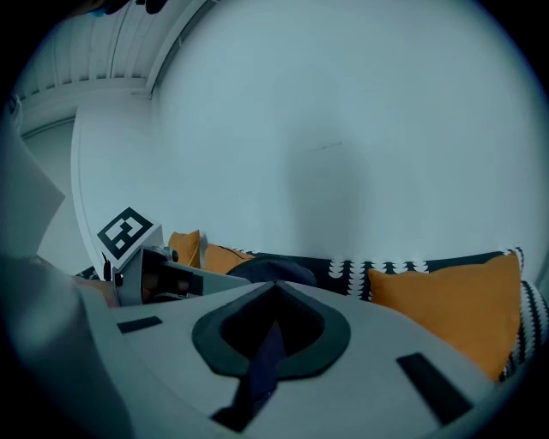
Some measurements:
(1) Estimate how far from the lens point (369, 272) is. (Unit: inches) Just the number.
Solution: 11.1
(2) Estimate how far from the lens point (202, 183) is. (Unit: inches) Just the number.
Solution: 28.3
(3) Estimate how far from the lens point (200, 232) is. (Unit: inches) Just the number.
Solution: 36.3
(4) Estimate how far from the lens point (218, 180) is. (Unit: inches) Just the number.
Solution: 24.9
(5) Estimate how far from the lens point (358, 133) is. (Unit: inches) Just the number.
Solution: 11.1
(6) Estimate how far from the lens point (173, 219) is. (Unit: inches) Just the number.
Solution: 47.3
